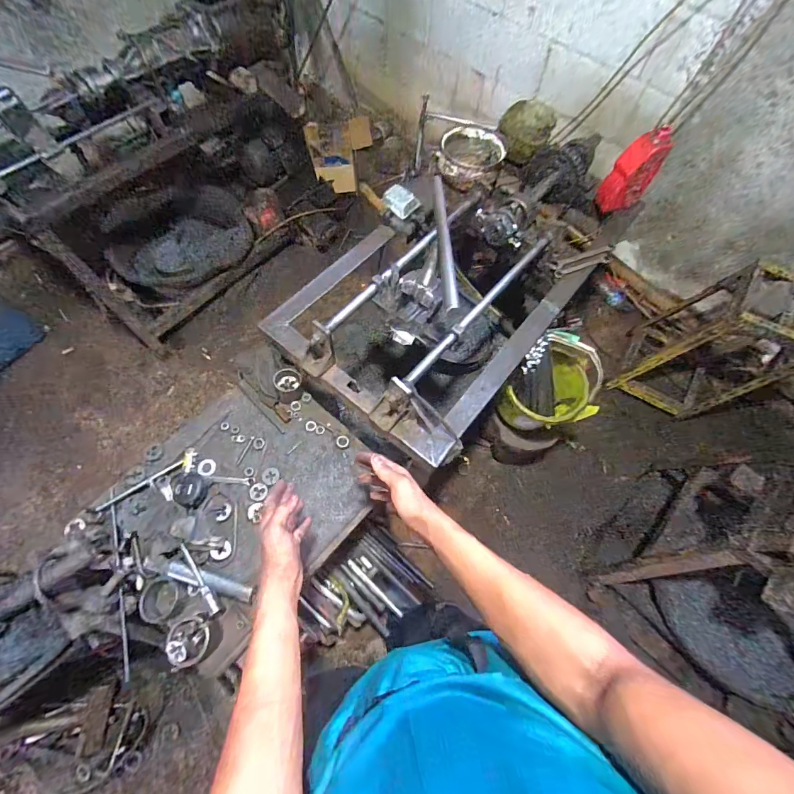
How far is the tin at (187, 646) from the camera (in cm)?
63.3
